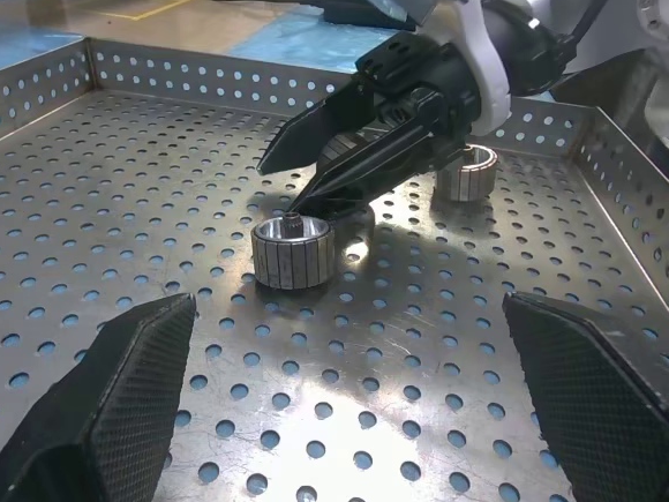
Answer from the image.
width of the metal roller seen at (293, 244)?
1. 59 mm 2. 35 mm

2

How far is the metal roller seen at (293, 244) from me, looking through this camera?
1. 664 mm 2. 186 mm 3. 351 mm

2

